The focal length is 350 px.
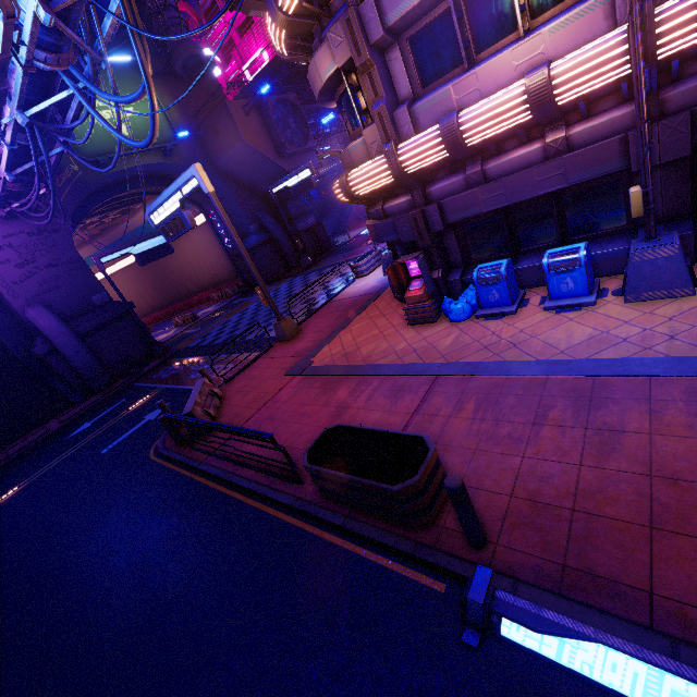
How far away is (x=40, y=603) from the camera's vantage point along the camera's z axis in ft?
23.0

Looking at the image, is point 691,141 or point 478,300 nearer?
point 691,141

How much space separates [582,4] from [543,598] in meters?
9.46

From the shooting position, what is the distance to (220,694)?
4199 mm

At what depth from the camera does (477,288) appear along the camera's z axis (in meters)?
9.17

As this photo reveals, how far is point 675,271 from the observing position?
655cm

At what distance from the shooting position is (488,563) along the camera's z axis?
4.03 m

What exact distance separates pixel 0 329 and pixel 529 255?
1156 inches

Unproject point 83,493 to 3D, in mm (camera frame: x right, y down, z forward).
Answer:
(-8055, 4416, 10586)

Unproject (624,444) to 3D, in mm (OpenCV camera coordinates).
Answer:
(3633, 1268, 4586)

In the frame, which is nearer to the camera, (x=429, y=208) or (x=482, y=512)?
(x=482, y=512)

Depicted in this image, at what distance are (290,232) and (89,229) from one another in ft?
61.1

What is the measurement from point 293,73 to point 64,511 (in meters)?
45.2

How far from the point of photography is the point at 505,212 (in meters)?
9.30

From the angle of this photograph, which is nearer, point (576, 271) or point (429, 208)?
point (576, 271)

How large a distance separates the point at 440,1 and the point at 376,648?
11792 millimetres

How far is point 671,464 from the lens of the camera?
4.14 meters

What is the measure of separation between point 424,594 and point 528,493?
1.82 m

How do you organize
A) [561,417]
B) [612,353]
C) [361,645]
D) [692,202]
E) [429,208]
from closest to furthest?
[361,645] → [561,417] → [612,353] → [692,202] → [429,208]

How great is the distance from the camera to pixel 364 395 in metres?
8.35

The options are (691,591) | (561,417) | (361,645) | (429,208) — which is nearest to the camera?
(691,591)

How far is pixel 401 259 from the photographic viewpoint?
1004 cm

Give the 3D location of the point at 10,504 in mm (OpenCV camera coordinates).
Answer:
(-11917, 5507, 12281)
